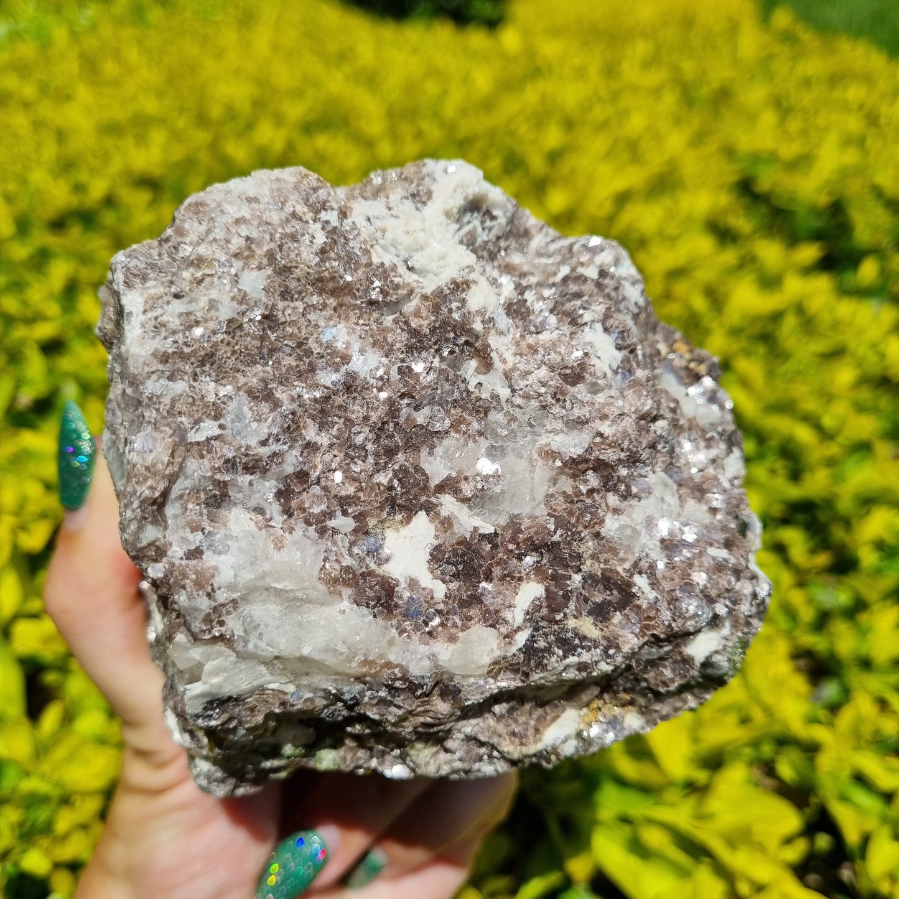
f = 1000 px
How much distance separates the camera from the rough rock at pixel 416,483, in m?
0.178 m
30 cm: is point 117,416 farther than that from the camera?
Nope
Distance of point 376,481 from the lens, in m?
0.177 m
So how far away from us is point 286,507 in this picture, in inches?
6.8 in
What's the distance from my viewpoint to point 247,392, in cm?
17.7 cm
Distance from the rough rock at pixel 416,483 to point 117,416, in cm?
5.5 cm
